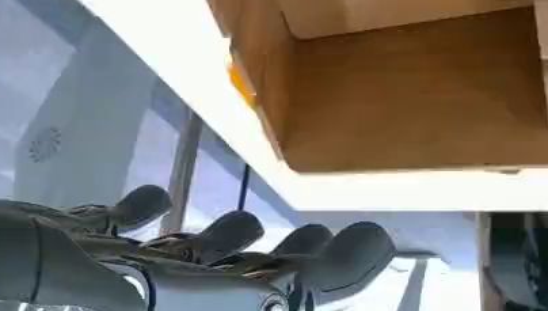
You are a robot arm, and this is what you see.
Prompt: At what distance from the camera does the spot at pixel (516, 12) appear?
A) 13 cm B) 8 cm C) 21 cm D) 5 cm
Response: C

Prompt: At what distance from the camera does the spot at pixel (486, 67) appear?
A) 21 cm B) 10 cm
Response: A

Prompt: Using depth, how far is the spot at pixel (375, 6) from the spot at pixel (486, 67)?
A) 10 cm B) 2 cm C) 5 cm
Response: C

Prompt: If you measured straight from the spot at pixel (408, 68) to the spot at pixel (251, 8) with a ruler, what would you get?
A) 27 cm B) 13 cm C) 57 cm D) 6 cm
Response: D

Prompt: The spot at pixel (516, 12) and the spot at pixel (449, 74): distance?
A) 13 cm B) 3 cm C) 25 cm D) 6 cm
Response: B

